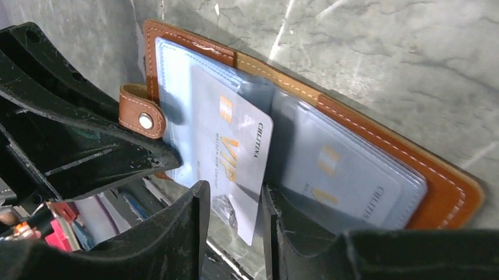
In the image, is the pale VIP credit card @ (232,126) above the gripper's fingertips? Yes.
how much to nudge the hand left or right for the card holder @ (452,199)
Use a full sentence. The lateral shift required before the jaws line up with the card holder @ (452,199) is 6.5 centimeters right.
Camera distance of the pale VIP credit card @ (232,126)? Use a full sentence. The camera's distance to the pale VIP credit card @ (232,126) comes out to 13.9 centimeters.
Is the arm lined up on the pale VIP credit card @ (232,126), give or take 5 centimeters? yes
